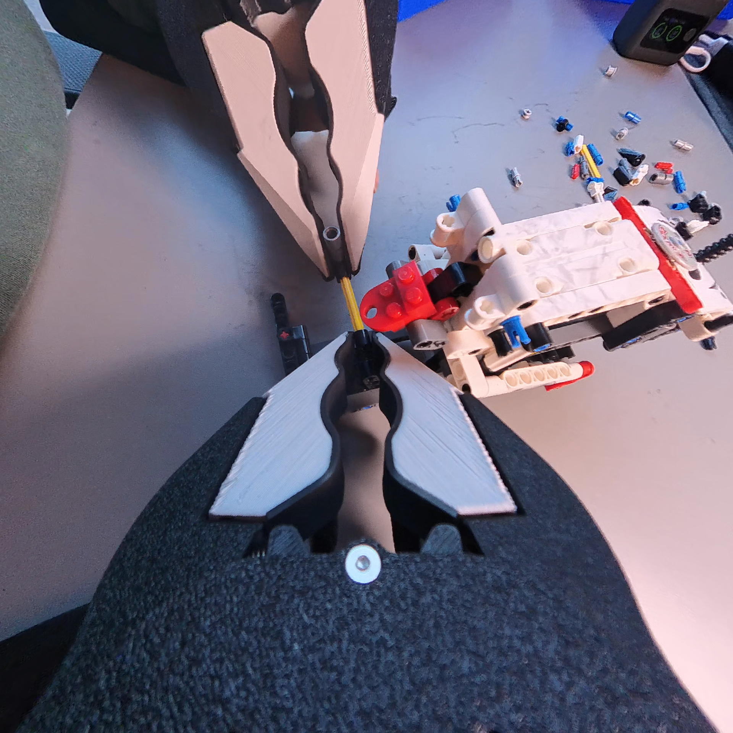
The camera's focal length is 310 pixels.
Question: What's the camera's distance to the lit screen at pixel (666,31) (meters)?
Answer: I'd say 0.330m.

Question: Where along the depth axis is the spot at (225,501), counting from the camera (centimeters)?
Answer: Around 6.5cm.

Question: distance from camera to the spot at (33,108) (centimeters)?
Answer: 18.0cm.

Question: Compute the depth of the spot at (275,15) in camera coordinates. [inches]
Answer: It's roughly 5.2in from the lens.

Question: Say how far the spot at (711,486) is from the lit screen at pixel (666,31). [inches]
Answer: That's roughly 18.6in.

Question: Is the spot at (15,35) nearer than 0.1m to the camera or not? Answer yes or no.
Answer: No.

